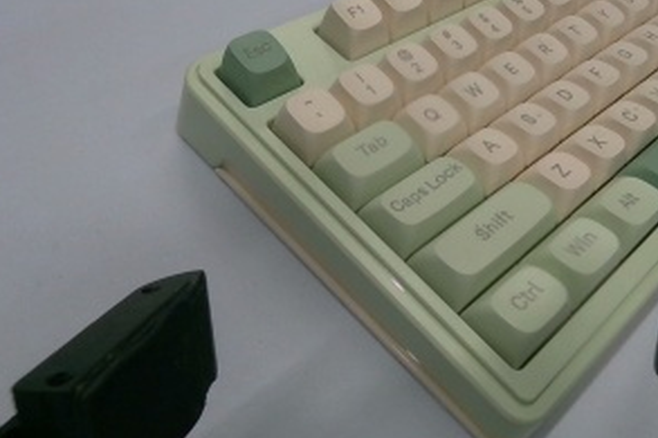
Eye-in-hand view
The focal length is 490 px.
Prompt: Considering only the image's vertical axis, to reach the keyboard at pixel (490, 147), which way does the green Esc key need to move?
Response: down

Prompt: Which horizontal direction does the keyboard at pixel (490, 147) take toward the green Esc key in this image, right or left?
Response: left

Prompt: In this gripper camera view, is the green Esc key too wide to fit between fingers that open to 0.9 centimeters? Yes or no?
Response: yes

